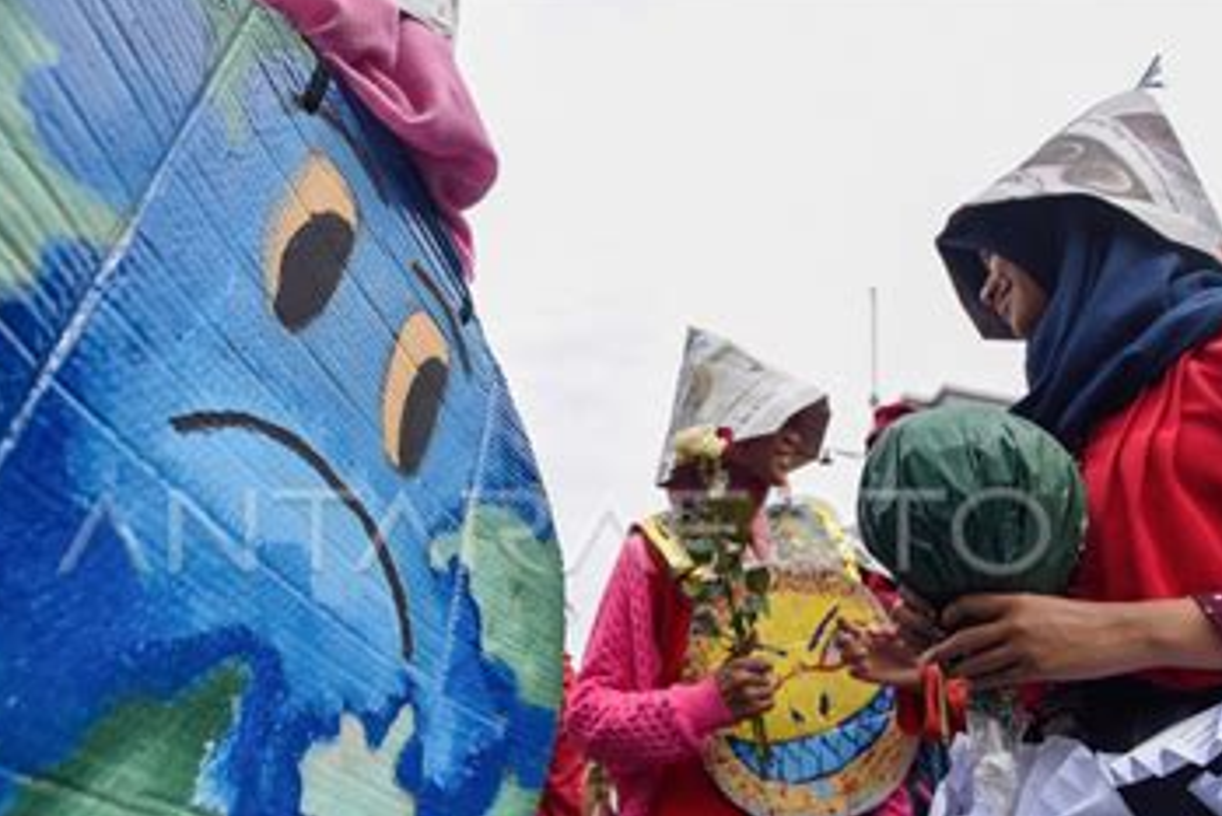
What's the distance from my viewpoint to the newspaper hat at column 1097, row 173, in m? About 1.83 m
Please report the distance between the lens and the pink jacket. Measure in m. About 2.34 m
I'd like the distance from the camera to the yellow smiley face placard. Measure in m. About 2.38 m
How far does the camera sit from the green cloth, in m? About 1.63 m
